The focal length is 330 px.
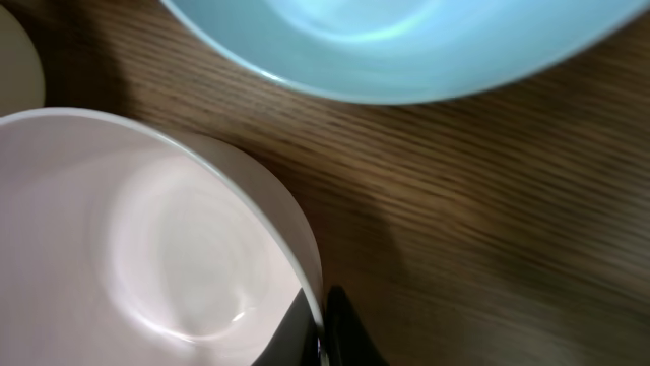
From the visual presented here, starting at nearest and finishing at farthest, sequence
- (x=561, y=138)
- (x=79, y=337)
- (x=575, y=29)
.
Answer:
(x=575, y=29) < (x=561, y=138) < (x=79, y=337)

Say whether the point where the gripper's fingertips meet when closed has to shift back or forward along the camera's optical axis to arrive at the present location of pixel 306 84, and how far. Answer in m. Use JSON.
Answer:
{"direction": "back", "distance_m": 0.031}

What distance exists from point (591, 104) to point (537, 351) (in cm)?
9.0

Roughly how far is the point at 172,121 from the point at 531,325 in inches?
6.01

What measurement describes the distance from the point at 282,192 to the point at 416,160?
4.7 centimetres

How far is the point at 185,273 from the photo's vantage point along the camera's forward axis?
133mm

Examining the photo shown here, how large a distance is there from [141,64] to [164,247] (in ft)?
0.230

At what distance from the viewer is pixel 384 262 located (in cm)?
12.3

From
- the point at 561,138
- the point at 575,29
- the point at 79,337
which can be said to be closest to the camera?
the point at 575,29

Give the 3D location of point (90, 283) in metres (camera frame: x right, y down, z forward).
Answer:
(-0.093, 0.039, 0.129)

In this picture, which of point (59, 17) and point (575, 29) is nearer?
point (575, 29)

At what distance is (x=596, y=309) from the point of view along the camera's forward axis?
0.113m

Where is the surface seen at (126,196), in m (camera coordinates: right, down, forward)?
(-0.077, 0.005, 0.126)

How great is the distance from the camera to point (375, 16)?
0.101 m

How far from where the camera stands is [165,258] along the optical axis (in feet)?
0.435

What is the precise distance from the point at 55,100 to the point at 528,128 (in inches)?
6.83

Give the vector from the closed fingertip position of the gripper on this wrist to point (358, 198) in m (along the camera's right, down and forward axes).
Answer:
(0.012, -0.028, 0.022)

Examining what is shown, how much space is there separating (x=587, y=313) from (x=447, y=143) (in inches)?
3.09

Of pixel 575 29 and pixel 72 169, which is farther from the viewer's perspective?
pixel 72 169

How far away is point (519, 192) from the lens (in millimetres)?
107

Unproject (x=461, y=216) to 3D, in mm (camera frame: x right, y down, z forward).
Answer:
(47, 11, 113)

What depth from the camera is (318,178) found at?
0.118 metres

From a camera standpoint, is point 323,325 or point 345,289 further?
point 345,289

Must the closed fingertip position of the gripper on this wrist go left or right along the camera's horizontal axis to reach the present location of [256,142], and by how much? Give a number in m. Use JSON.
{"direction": "left", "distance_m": 0.024}

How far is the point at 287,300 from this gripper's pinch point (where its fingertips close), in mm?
36

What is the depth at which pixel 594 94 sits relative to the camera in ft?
0.317

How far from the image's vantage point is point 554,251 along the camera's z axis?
11.1 cm
